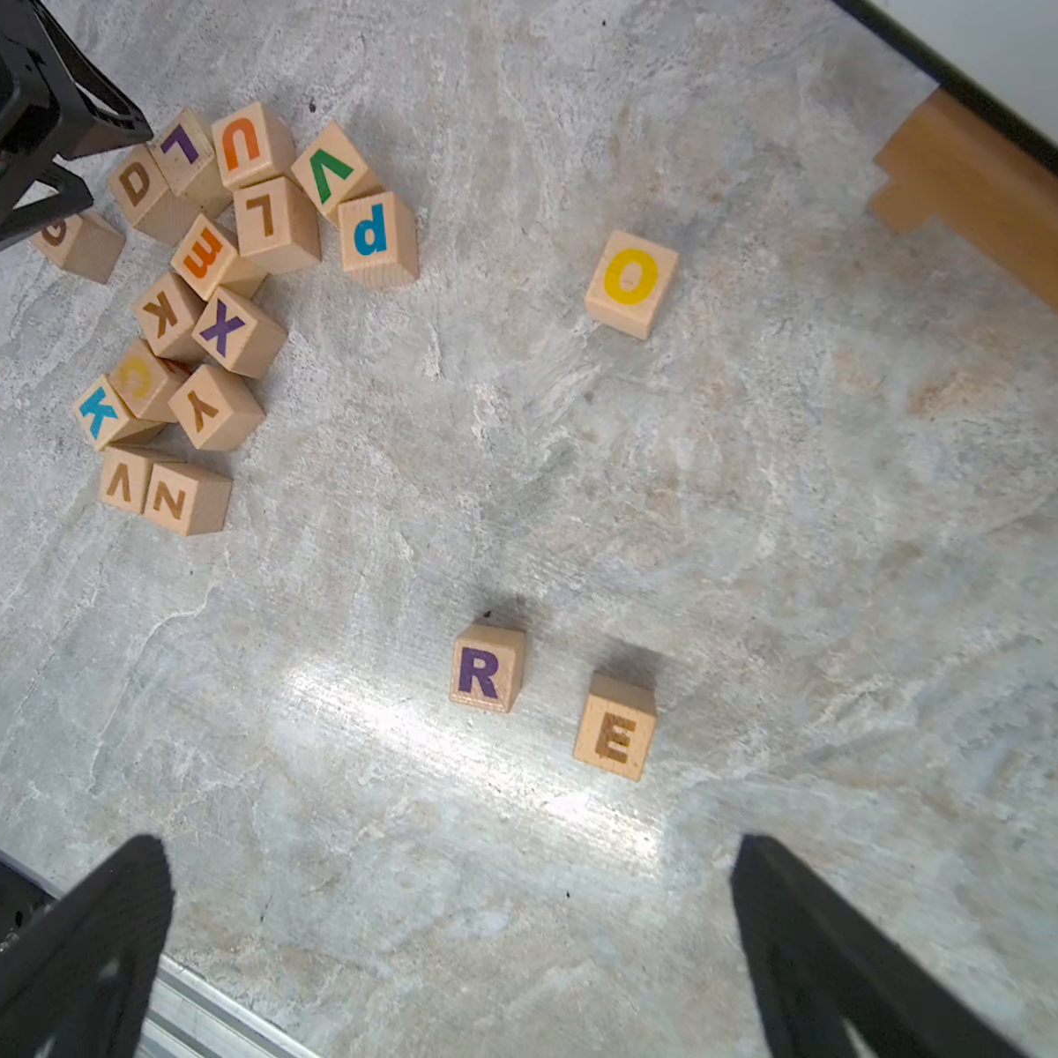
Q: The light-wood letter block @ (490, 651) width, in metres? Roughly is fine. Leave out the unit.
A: 0.03
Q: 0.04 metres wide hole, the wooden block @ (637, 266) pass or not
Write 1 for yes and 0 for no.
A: 1
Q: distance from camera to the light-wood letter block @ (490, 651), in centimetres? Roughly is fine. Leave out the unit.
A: 27
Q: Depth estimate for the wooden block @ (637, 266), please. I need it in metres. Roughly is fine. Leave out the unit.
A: 0.24
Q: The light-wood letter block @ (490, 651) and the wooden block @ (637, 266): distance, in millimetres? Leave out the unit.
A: 167
